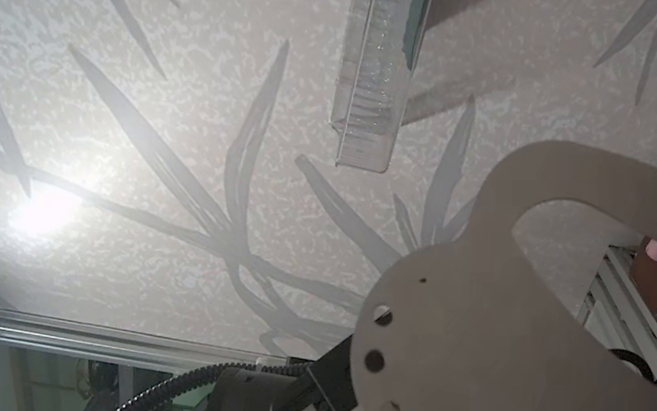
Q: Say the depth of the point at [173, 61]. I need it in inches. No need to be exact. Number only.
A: 27
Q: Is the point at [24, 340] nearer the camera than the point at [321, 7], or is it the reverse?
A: point at [321, 7]
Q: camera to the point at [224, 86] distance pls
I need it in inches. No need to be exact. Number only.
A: 27
